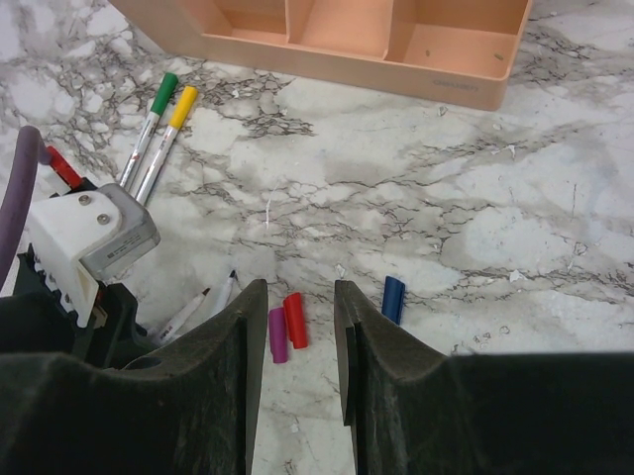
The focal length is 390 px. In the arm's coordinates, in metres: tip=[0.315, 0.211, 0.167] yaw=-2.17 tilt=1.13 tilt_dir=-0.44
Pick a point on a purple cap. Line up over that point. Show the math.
Purple cap: at (275, 316)
Where the gripper would land: (371, 306)
Offset right in the picture ≈ -0.072 m
Offset up in the picture ≈ -0.006 m
Picture right, in the arm's axes = (cos(yaw), sin(yaw)) = (cos(-2.17), sin(-2.17)) = (-0.564, -0.826)
Picture up, in the arm's axes = (-sin(yaw), cos(yaw)) = (0.826, -0.564)
Move = offset right × picture right + offset up × picture up = -0.072 × (-0.564, -0.826) + (-0.006) × (0.826, -0.564) = (0.036, 0.063) m
New position = tip + move = (0.315, 0.211) + (0.036, 0.063) = (0.351, 0.274) m
Length of the move = √(0.036² + 0.063²) = 0.073 m
Lined up to begin with (within 0.02 m)? 0.073 ≥ 0.02, so no
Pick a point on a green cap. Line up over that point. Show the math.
Green cap: at (170, 79)
Where the gripper would land: (371, 306)
Offset right in the picture ≈ -0.180 m
Offset up in the picture ≈ 0.219 m
Picture right, in the arm's axes = (cos(yaw), sin(yaw)) = (cos(-2.17), sin(-2.17)) = (-0.564, -0.826)
Picture up, in the arm's axes = (-sin(yaw), cos(yaw)) = (0.826, -0.564)
Move = offset right × picture right + offset up × picture up = -0.180 × (-0.564, -0.826) + 0.219 × (0.826, -0.564) = (0.282, 0.025) m
New position = tip + move = (0.315, 0.211) + (0.282, 0.025) = (0.597, 0.236) m
Length of the move = √(0.282² + 0.025²) = 0.283 m
Lined up to begin with (within 0.02 m)? 0.283 ≥ 0.02, so no
